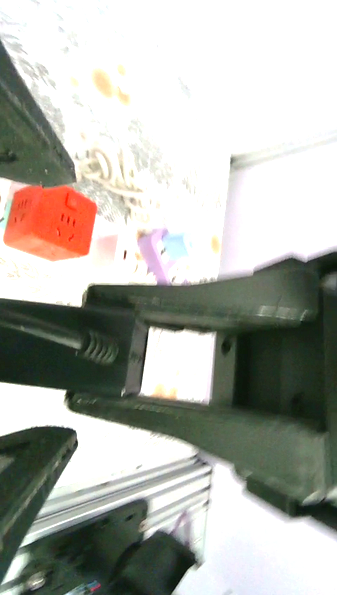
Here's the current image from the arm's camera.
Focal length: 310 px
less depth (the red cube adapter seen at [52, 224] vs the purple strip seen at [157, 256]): red cube adapter
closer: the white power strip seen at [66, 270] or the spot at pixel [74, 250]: spot at pixel [74, 250]
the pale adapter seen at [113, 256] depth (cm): 34
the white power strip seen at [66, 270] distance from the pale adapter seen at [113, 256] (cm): 7
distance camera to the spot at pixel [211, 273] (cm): 66
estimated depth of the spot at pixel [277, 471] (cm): 9
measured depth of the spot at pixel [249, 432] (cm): 9
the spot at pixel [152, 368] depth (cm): 51
